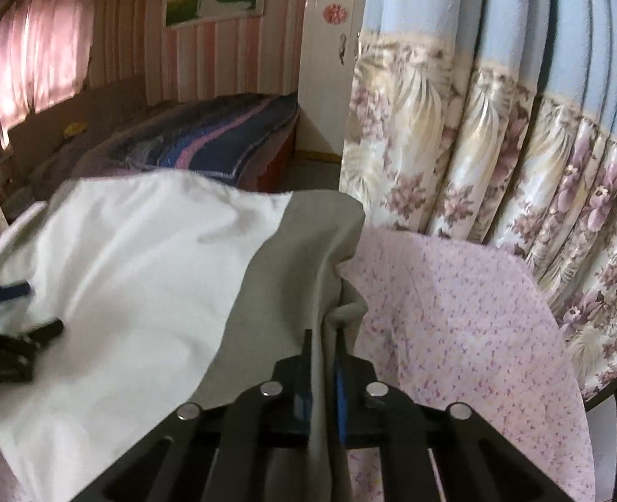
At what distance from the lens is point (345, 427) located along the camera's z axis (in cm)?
6.2

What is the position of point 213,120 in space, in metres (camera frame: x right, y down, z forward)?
(-0.628, -0.858, 1.558)

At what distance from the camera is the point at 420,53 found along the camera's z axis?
196mm

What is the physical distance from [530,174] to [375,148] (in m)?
0.218

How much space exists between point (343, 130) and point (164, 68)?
7.791 feet

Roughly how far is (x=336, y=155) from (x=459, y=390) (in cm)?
239.8

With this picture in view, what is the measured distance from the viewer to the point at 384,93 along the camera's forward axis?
28.4 centimetres

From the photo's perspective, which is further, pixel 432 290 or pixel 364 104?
pixel 364 104

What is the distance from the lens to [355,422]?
0.064m

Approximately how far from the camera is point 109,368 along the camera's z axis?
142 mm

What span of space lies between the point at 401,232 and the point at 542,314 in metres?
0.210

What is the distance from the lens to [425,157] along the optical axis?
268mm

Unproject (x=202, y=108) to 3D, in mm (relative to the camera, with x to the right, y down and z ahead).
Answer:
(-910, -1220, 1956)

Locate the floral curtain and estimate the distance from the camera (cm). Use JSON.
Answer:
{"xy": [475, 161], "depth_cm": 25.6}

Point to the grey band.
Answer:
[321, 284]

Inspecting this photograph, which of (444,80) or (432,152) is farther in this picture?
(432,152)

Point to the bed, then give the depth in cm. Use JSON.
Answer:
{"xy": [462, 320], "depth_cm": 21.9}

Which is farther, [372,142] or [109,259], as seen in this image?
[372,142]

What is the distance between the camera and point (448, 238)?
32.4 cm

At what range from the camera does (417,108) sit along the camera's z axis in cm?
23.6
